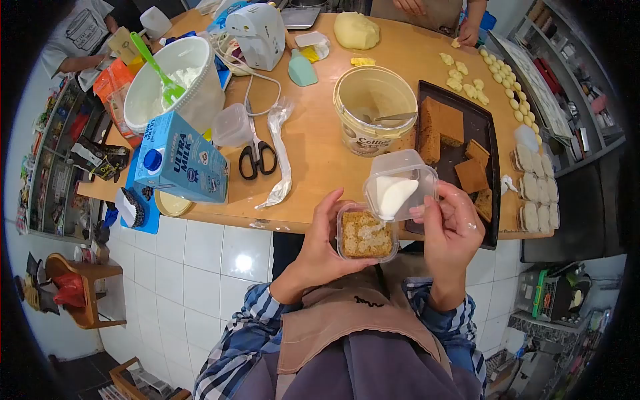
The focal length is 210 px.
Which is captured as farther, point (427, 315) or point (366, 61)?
point (366, 61)

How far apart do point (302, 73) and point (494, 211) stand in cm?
54.0

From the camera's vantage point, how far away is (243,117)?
33.5 centimetres

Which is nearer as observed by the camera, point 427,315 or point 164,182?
point 164,182

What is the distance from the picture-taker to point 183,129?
22.5 cm

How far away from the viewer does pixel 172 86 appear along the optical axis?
0.278 meters

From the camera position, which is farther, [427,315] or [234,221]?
[234,221]

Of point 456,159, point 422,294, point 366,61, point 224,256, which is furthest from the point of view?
point 224,256

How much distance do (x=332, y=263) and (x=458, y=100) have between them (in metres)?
0.507

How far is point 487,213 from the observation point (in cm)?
32.6

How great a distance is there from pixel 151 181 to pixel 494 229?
0.600 metres

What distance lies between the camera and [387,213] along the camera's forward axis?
233 mm

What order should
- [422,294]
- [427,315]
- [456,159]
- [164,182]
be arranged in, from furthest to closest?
[456,159], [422,294], [427,315], [164,182]

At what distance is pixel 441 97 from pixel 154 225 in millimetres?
752

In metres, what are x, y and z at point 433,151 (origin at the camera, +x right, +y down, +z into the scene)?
(0.210, -0.093, 0.331)

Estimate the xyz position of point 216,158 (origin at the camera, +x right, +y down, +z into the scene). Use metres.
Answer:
(-0.183, -0.076, 0.325)

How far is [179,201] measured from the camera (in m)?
0.365

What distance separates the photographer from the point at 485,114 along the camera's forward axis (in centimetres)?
38.6

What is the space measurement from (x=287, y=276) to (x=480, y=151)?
1.528 ft

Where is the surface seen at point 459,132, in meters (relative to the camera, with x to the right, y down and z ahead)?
(0.295, -0.146, 0.342)

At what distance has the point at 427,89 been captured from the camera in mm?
399

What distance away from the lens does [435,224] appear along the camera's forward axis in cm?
18.8

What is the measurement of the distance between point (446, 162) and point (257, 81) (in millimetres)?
475
